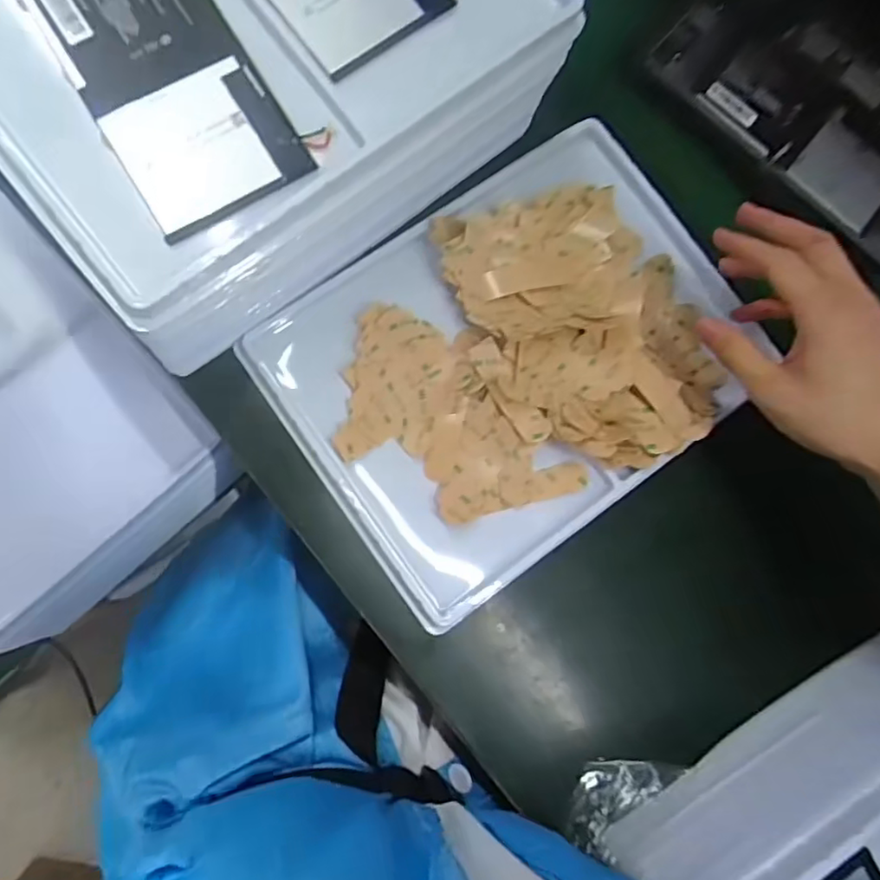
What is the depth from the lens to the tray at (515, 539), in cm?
43.7
